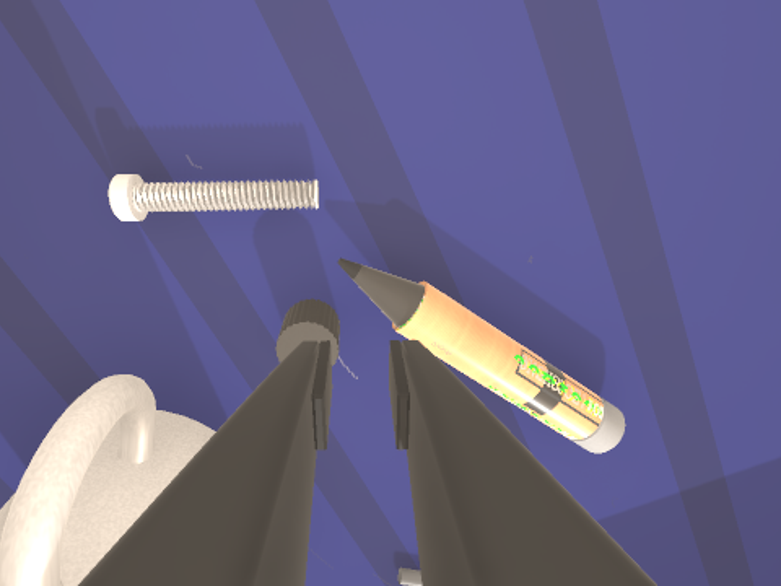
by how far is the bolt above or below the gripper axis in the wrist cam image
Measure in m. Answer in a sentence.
Seen from the wrist camera, the bolt sits off the gripper axis vertically, at 0.027 meters up.
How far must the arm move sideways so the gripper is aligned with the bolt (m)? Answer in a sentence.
Compared with the fingertips, the bolt sits off to the side by 0.041 meters to the left.
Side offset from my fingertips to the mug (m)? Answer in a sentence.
Laterally, the mug lies away from the gripper tips by 0.068 meters to the left.
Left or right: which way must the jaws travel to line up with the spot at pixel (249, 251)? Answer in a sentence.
For alignment with the spot at pixel (249, 251), the direction of travel is left.
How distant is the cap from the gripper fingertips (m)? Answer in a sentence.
The cap lies roughly 0.035 meters from the fingertips.
